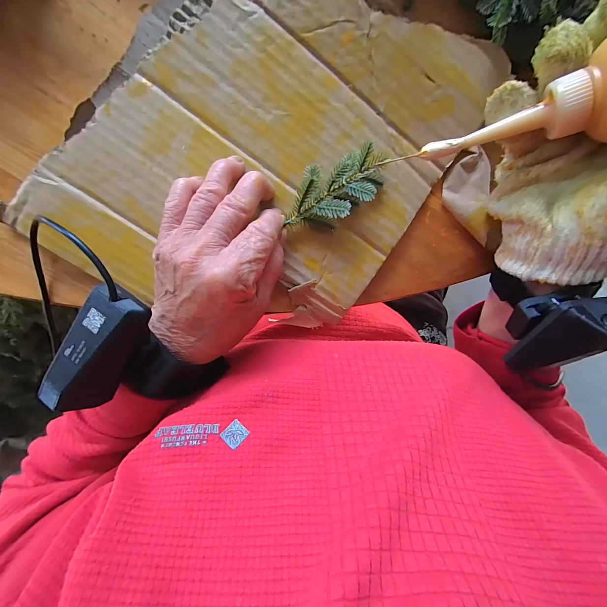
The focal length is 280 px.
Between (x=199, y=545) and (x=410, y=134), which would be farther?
(x=410, y=134)

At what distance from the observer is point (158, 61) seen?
18.7 centimetres

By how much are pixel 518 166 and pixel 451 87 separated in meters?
0.073

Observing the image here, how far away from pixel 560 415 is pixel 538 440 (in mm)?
103

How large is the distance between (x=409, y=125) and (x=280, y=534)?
0.266 m

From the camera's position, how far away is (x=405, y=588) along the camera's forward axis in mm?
110

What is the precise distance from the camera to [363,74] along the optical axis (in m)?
0.197

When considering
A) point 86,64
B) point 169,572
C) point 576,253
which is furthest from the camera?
point 86,64

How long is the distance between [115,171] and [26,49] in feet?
0.310

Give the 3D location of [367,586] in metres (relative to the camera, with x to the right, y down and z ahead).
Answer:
(0.025, 0.108, 0.107)

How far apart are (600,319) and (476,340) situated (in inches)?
4.09

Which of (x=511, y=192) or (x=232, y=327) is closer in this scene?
(x=232, y=327)

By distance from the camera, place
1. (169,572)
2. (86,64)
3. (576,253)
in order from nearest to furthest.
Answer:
(169,572) → (576,253) → (86,64)

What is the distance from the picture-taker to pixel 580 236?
16.3 centimetres

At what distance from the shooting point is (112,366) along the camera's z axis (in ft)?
0.528

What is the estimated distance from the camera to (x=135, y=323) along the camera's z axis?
0.510 ft

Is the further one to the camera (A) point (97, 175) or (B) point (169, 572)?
(A) point (97, 175)

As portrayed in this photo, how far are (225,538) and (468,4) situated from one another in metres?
0.366

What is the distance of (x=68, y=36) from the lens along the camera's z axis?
186mm

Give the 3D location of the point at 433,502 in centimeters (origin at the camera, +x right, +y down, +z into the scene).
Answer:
(6.4, 9.8, 13.9)

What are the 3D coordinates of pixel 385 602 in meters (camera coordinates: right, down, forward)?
(0.031, 0.114, 0.107)

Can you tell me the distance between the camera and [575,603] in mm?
121

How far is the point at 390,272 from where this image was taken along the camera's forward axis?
0.753 ft
